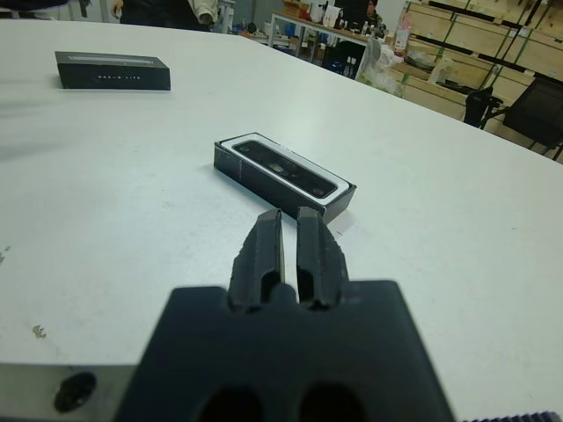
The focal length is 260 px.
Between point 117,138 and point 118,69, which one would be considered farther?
point 118,69

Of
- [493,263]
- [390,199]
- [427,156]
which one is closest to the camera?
[493,263]

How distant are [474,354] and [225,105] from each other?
1.140 ft

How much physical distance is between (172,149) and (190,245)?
0.116m

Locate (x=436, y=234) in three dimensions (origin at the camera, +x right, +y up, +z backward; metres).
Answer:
(0.119, -0.007, -0.213)

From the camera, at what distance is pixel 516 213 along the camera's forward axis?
279 millimetres

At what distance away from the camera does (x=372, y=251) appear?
179 mm

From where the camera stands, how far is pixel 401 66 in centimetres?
277.6

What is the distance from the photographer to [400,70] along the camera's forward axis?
2.733 m

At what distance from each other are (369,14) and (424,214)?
4.254m

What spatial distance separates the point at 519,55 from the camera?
228.2cm

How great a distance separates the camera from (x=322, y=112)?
0.407 m

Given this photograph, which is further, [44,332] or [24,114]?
[24,114]

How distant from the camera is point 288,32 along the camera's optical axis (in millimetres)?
4394

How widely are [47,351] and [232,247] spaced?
0.288 feet

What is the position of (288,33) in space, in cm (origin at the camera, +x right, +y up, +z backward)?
(-4.8, 324.7, -440.2)

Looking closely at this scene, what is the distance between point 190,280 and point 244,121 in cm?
23.1

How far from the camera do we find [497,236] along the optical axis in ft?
0.761

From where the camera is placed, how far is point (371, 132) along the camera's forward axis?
38.2cm

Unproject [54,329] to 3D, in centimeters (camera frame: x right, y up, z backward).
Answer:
(-9.2, -4.0, -9.9)

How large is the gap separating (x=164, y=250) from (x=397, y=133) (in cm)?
38.6

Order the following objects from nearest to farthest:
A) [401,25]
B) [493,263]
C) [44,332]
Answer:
[44,332] < [493,263] < [401,25]
